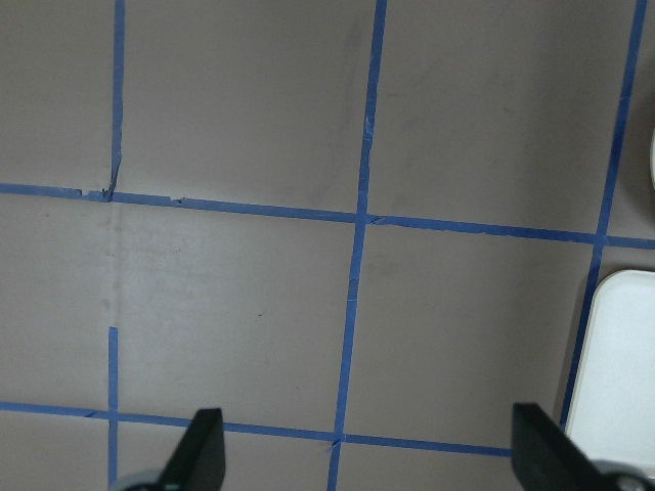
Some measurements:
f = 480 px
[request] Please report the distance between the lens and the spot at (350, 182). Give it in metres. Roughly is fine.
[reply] It's about 0.47 metres away.
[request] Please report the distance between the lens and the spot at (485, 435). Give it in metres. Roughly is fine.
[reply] It's about 0.51 metres away.
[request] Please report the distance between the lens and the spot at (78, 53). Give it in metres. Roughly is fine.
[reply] It's about 0.45 metres away.
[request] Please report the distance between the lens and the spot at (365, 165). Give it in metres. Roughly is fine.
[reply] It's about 0.47 metres away.
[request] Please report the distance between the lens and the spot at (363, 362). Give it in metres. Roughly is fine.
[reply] It's about 0.50 metres away.
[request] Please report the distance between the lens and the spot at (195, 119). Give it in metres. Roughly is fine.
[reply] It's about 0.46 metres away.
